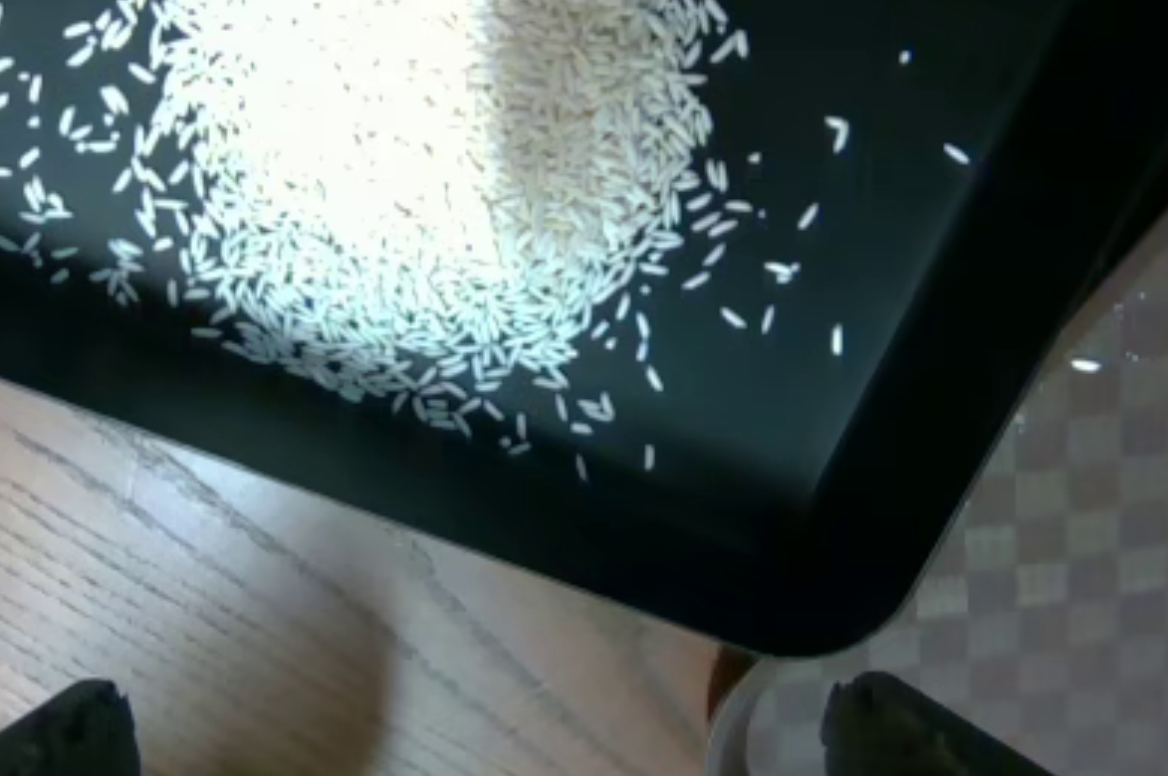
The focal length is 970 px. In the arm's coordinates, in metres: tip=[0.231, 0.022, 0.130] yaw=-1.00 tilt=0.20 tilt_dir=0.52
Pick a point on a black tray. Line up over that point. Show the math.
Black tray: pixel (769, 538)
Going straight down, the gripper lands at: (464, 383)
Offset right in the picture ~ 0.076 m
Offset up in the picture ~ -0.038 m
Picture right, in the arm's axes = (cos(yaw), sin(yaw)) = (cos(-1.00), sin(-1.00)) = (0.540, -0.841)
Picture up, in the arm's axes = (-sin(yaw), cos(yaw)) = (0.841, 0.540)
Move = offset right * picture right + offset up * picture up = 0.076 * (0.540, -0.841) + (-0.038) * (0.841, 0.540) = (0.009, -0.084) m
New position = tip + move = (0.231, 0.022) + (0.009, -0.084) = (0.240, -0.062) m
Length of the move = sqrt(0.009**2 + (-0.084)**2) = 0.084 m
Lined up before the move (within 0.02 m)? 0.084 >= 0.02, so no
